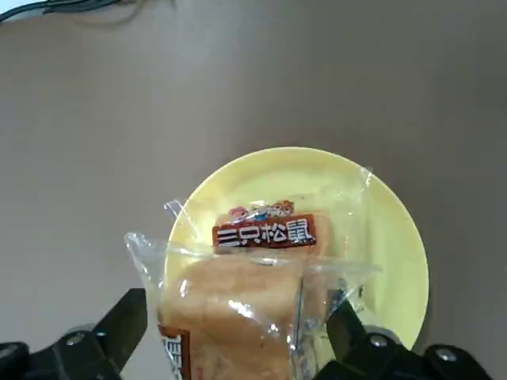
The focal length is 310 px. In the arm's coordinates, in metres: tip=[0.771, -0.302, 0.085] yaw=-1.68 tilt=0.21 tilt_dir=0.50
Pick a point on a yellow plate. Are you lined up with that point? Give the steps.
Yellow plate: at (263, 174)
Where the gripper would land: (238, 293)
Gap right in the picture ≈ 0.005 m
Gap up in the picture ≈ 0.069 m
Picture right, in the arm's axes = (cos(yaw), sin(yaw)) = (cos(-1.68), sin(-1.68)) = (-0.109, -0.994)
Picture up, in the arm's axes = (-sin(yaw), cos(yaw)) = (0.994, -0.109)
Move = gap right × picture right + gap up × picture up = 0.005 × (-0.109, -0.994) + 0.069 × (0.994, -0.109) = (0.068, -0.012) m
Target = tip + move = (0.771, -0.302) + (0.068, -0.012) = (0.839, -0.314) m
Distance to move = √(0.068² + (-0.012)²) = 0.069 m
Lined up (within 0.02 m)? 0.069 ≥ 0.02, so no
